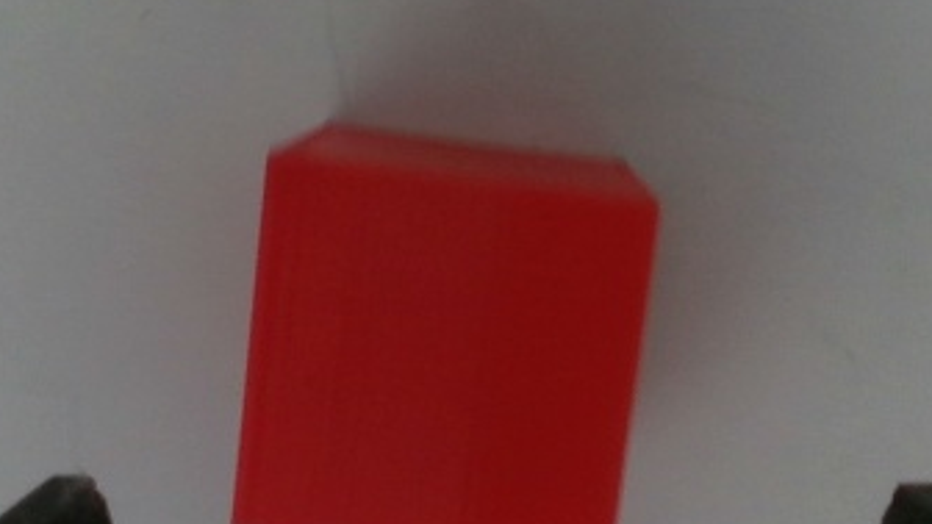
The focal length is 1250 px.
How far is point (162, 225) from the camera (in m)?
0.209
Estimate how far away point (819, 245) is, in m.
0.205
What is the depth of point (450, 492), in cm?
16.6
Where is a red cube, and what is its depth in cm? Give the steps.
Pixel: (447, 356)
Endpoints: (249, 325), (637, 379)
Span in the image = sqrt((637 - 249)^2 + (379 - 325)^2) = 392 px
Physical span ≈ 5.1 cm
Distance = focal length * physical span / span in the image = 1250 * 5.1 / 392 = 16.3 cm
